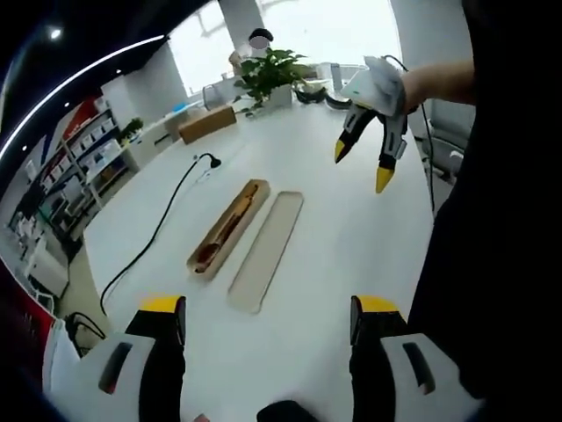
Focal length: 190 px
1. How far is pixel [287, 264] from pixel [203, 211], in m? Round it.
0.25 m
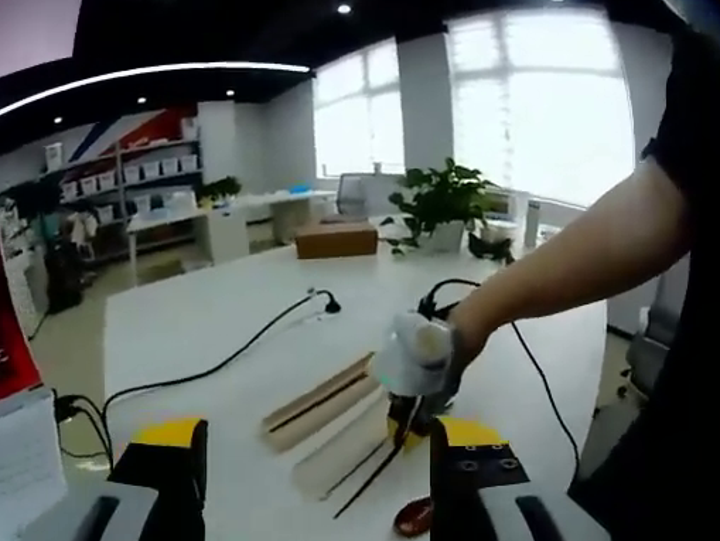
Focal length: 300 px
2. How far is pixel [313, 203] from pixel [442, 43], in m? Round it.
2.32 m
